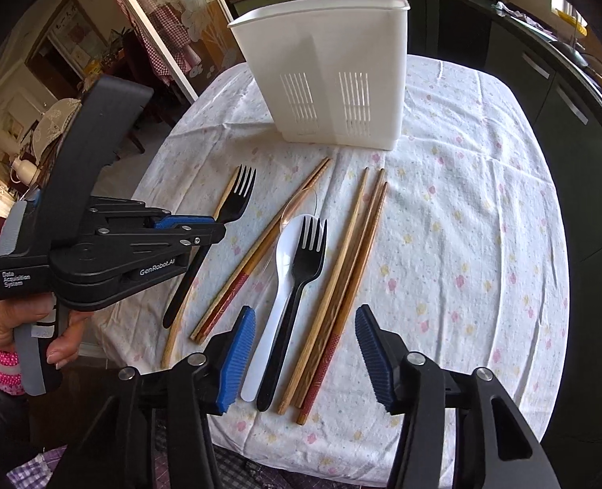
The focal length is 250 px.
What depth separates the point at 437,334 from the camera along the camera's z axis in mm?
162

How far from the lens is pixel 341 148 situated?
0.820 ft

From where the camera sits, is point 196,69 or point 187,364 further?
point 196,69

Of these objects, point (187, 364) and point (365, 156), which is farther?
point (365, 156)

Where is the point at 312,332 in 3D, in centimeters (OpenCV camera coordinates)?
(0.9, 6.8, 18.2)

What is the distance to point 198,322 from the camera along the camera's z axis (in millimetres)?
212

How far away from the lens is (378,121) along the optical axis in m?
0.203

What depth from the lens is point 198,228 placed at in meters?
0.176

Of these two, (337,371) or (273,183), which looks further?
(273,183)

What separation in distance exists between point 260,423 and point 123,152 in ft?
8.959

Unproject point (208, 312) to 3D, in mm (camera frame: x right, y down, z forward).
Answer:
(-85, 62, 210)

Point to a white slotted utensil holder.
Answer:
(324, 70)

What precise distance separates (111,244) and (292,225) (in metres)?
0.160

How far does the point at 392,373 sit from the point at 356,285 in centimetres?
11.9

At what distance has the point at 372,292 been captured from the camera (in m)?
0.188

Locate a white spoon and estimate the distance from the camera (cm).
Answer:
[282, 277], 21.0 cm

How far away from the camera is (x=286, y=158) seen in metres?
0.264

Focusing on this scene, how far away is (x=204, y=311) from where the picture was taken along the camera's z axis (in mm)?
215

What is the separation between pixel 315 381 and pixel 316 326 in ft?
0.143
